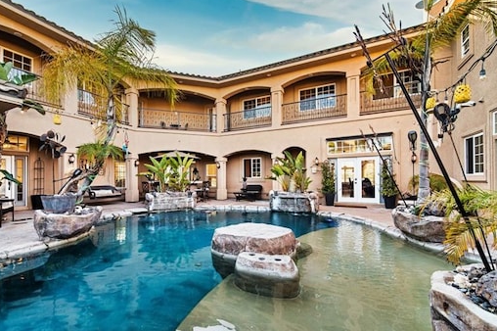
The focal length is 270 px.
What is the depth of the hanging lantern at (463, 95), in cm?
436.3
